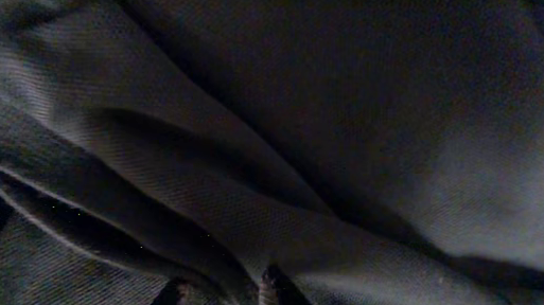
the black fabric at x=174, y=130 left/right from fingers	left by 1.2 centimetres
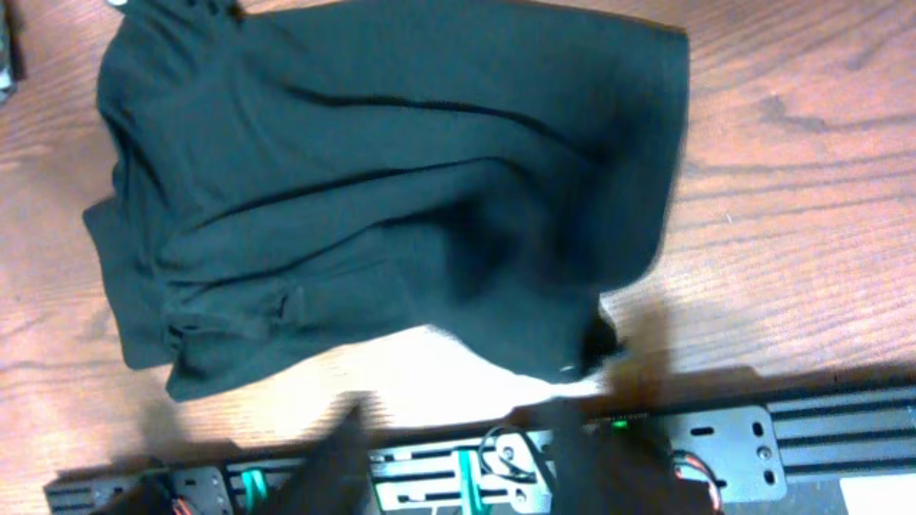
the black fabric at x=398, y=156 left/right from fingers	left by 5.0 centimetres
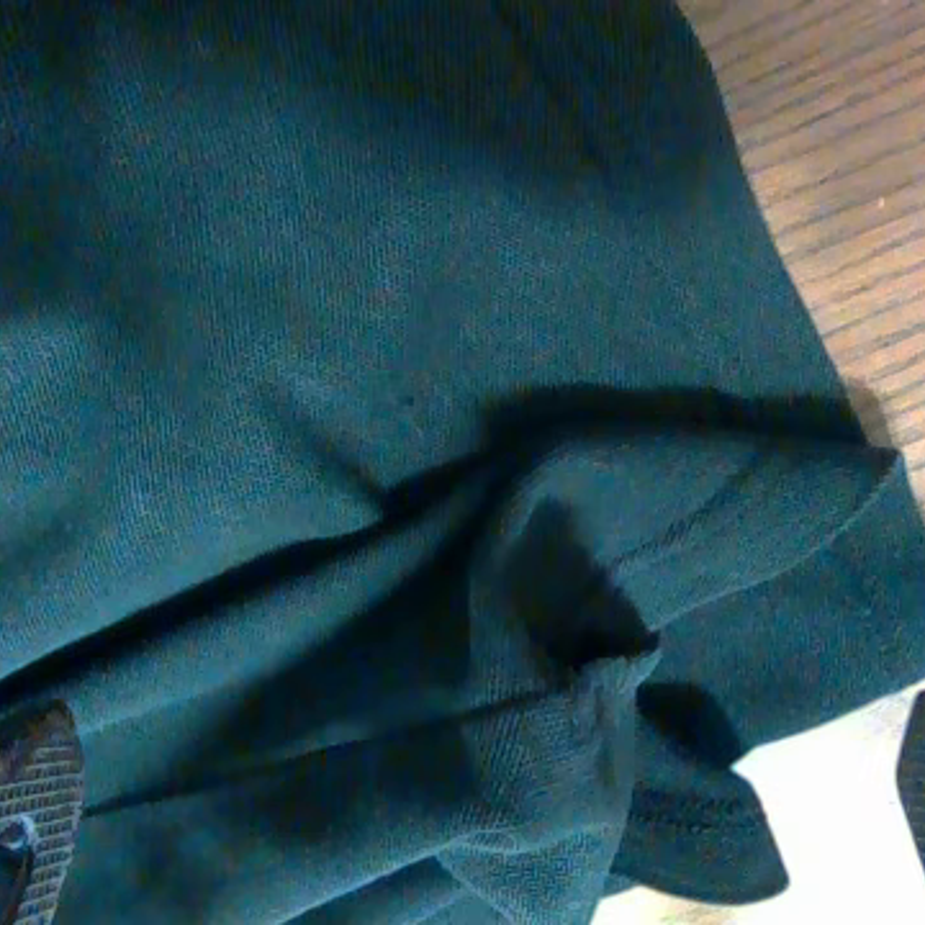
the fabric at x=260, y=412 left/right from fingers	left by 3.6 centimetres
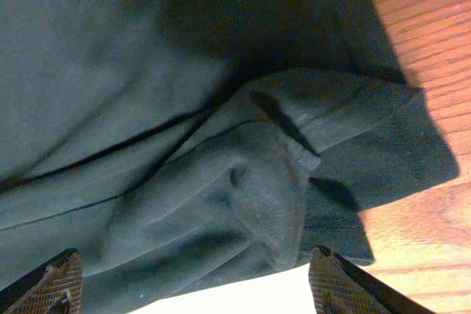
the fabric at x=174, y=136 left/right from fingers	left by 1.1 centimetres
